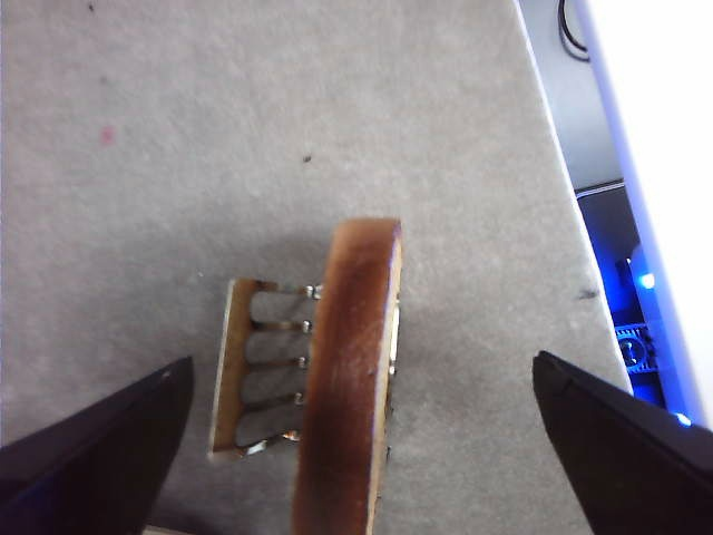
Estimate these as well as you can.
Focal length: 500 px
Input: Point (442, 275) is how far from the camera, in cm?
Output: around 25.8 centimetres
Input: Where in the image can you see the rack? Write 'absent' for anything that's not in the picture.
Output: (240, 368)
